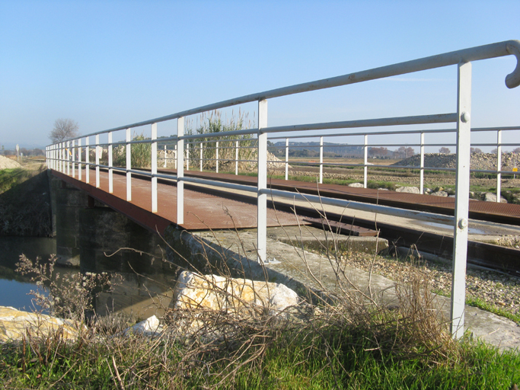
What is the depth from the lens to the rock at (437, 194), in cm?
950.4
